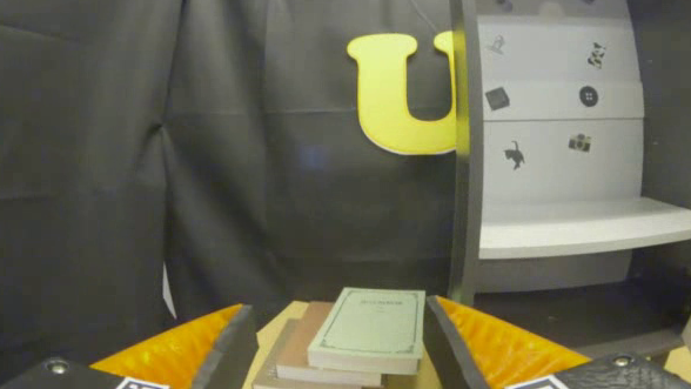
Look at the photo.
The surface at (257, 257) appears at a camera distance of 104 cm.
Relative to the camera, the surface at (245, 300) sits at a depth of 105 cm.
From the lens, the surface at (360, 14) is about 87 cm away.
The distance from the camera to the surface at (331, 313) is 73 cm.
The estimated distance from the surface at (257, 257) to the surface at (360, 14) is 81 cm.
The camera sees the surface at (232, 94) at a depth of 96 cm.
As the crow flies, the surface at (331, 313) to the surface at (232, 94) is 69 cm.
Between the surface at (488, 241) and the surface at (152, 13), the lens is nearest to the surface at (488, 241).
